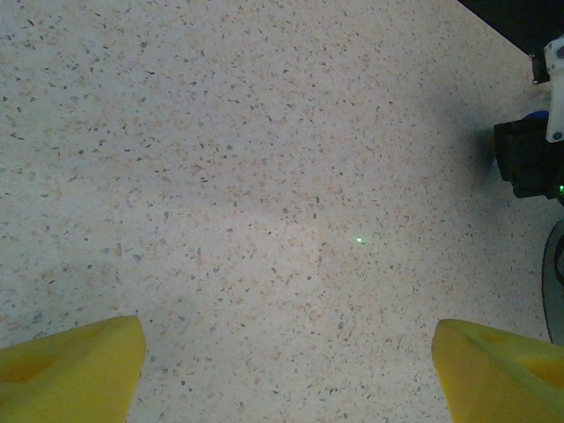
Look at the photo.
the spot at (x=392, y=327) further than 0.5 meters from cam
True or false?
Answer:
False
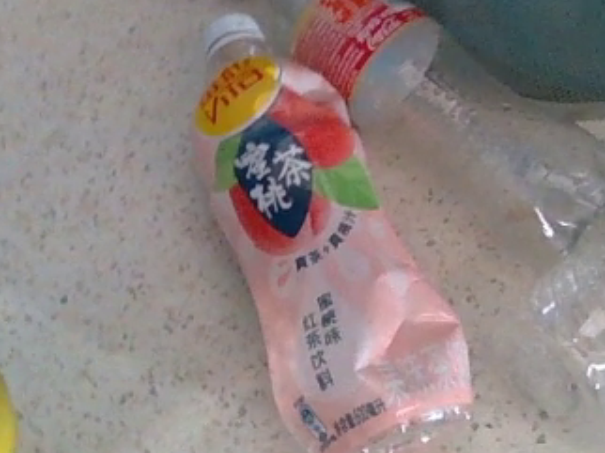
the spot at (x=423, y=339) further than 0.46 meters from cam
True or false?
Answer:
False
